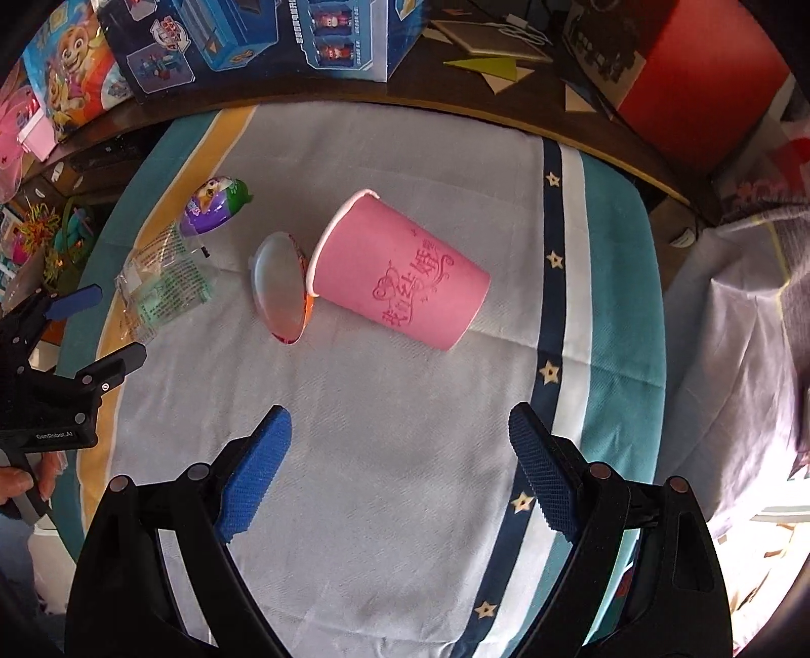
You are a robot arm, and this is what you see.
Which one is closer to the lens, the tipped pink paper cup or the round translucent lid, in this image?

the tipped pink paper cup

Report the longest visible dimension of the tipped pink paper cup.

approximately 0.086 metres

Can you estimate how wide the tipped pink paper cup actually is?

approximately 0.056 metres

